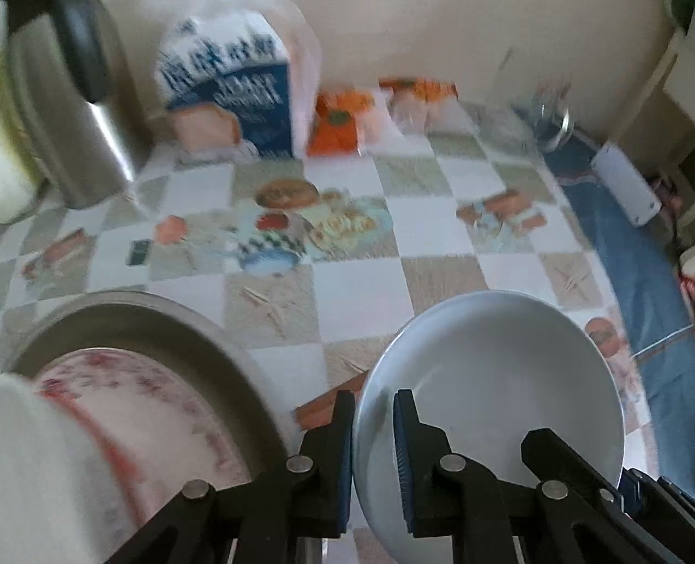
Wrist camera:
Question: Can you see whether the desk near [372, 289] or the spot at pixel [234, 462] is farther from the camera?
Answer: The desk near [372, 289].

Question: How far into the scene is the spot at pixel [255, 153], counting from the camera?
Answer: 290 mm.

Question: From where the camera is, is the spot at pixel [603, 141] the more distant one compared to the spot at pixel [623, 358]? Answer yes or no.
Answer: Yes.

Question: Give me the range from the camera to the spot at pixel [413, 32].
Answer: 322 mm.

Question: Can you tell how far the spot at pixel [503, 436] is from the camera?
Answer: 131 mm.

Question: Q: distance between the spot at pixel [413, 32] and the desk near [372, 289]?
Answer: 331 mm.

